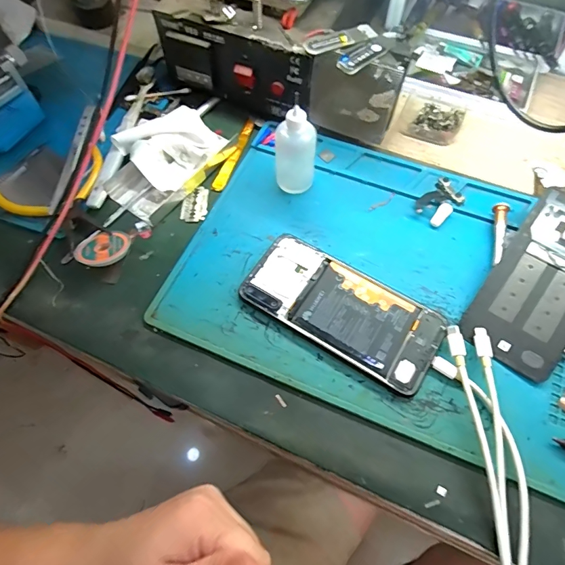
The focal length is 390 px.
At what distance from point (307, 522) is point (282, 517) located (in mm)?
29

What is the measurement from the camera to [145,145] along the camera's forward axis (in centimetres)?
37.9

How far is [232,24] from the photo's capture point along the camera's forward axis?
0.358 m

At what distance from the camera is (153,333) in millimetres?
318

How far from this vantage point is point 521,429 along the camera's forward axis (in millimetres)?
277

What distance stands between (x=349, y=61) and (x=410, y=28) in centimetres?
21.1

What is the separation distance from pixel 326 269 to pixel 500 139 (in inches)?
9.64

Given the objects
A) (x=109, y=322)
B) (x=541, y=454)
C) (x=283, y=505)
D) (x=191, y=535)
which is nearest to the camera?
(x=191, y=535)

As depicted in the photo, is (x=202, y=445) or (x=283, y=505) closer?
(x=283, y=505)

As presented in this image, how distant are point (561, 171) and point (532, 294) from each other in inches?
6.48

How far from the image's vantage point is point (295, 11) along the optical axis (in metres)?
0.349

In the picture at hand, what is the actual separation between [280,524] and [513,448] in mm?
273

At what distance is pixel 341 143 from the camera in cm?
40.8

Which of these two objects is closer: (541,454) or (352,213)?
(541,454)

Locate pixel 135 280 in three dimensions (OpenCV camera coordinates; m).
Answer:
(-0.125, -0.002, 0.336)

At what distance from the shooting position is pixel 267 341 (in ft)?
1.020

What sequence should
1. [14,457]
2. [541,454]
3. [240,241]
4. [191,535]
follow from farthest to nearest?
[14,457], [240,241], [541,454], [191,535]

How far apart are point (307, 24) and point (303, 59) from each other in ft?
0.134

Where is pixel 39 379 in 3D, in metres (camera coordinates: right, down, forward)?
(-0.637, 0.255, 1.034)

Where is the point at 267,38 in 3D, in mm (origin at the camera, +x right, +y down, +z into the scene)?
(-14, -216, 349)

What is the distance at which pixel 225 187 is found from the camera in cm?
38.1

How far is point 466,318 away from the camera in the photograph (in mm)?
313
